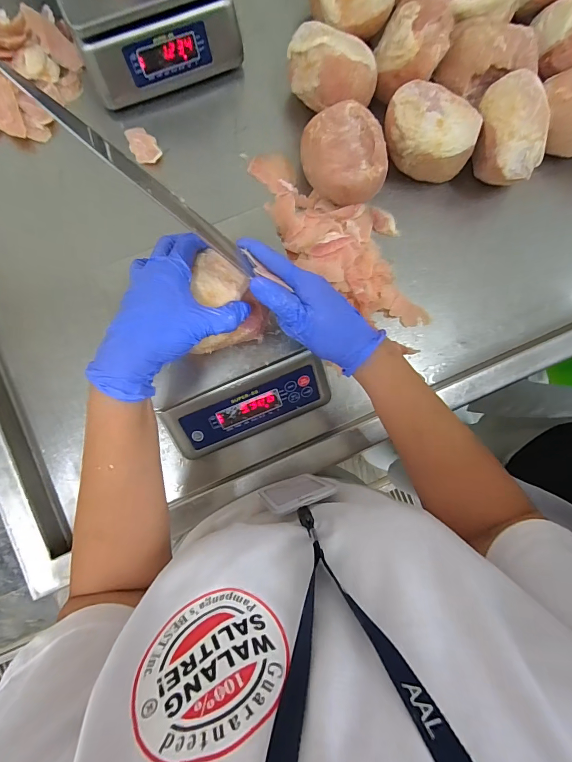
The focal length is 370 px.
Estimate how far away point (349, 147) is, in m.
0.50
